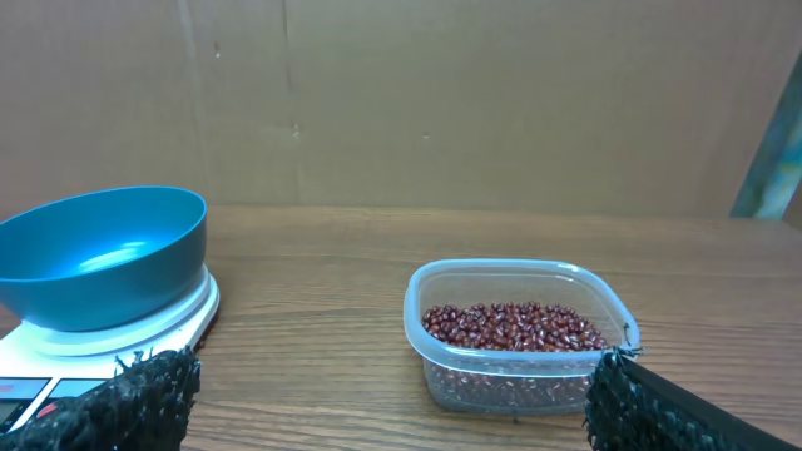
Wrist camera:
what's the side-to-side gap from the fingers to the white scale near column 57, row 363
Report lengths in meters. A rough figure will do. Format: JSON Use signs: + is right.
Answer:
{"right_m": -0.26}
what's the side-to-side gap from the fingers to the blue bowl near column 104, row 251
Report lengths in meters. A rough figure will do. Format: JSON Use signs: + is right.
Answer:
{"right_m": -0.30}
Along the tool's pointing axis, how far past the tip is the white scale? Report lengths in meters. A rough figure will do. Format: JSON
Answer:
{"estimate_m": 0.16}
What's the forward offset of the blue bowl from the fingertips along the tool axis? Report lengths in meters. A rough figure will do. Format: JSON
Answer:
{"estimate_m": 0.28}
